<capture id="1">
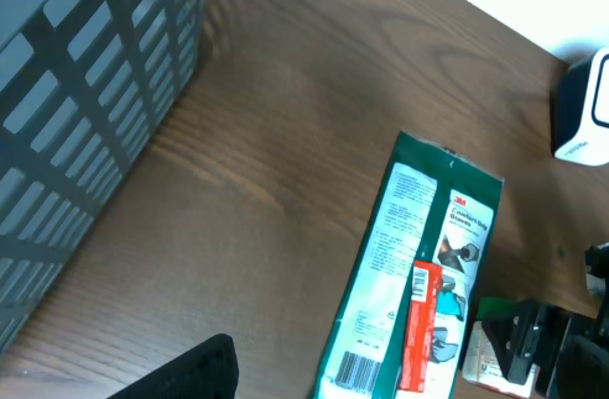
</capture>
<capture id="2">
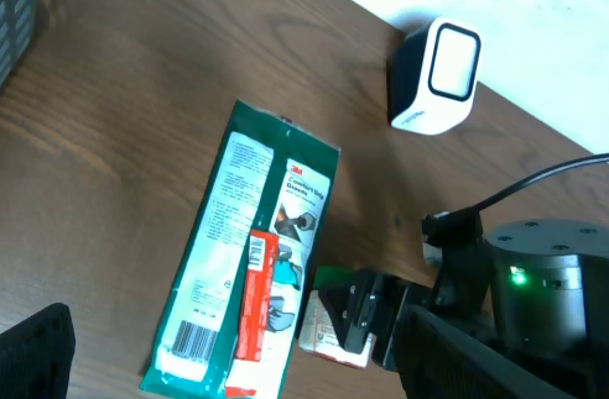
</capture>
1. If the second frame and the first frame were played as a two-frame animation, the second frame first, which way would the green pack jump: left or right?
right
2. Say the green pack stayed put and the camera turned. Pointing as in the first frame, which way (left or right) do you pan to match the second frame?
right
